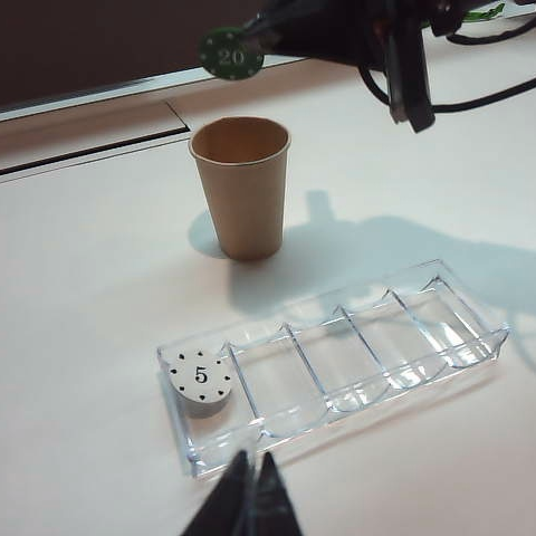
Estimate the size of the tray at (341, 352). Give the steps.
Actual size ≈ 22.2 cm
Opposite edges: (171, 414), (487, 313)
Size in pixels = √((487 - 171)² + (414 - 313)²) = 332 px
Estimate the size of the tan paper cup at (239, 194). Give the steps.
Actual size ≈ 11.1 cm
Opposite edges: (239, 117), (239, 259)
Size in pixels = 259 - 117 = 142 px
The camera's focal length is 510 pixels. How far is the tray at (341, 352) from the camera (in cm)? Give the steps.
Depth = focal length × actual size / size in pixels = 510 × 22.2 / 332 = 34.1 cm
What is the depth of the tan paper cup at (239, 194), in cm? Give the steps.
Depth = focal length × actual size / size in pixels = 510 × 11.1 / 142 = 39.9 cm
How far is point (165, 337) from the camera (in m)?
0.35
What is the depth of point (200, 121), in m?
0.60
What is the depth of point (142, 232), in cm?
43.9
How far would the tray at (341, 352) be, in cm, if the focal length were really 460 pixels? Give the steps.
Depth = focal length × actual size / size in pixels = 460 × 22.2 / 332 = 30.8 cm
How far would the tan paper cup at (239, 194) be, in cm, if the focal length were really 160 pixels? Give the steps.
Depth = focal length × actual size / size in pixels = 160 × 11.1 / 142 = 12.5 cm
